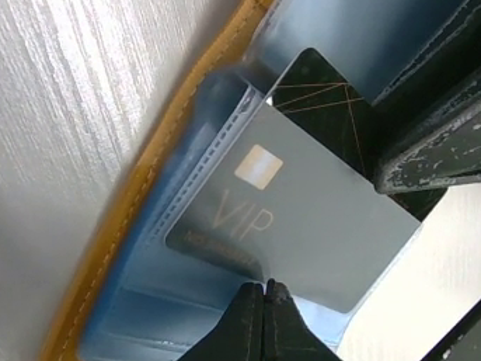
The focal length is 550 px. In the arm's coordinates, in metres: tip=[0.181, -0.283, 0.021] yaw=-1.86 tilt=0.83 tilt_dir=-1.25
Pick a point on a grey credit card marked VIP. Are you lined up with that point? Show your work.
Grey credit card marked VIP: at (283, 211)
Spot straight below the gripper: (238, 280)
Gap right in the picture ≈ 0.004 m
Gap up in the picture ≈ 0.025 m
Picture right, in the arm's axes = (cos(yaw), sin(yaw)) = (cos(-1.86), sin(-1.86)) = (-0.285, -0.958)
Picture up, in the arm's axes = (-sin(yaw), cos(yaw)) = (0.958, -0.285)
Move = gap right × picture right + gap up × picture up = 0.004 × (-0.285, -0.958) + 0.025 × (0.958, -0.285) = (0.023, -0.011) m
New position = tip + move = (0.181, -0.283) + (0.023, -0.011) = (0.204, -0.294) m
Distance to move = √(0.023² + (-0.011)²) = 0.025 m
Lined up (within 0.02 m)? 0.025 ≥ 0.02, so no
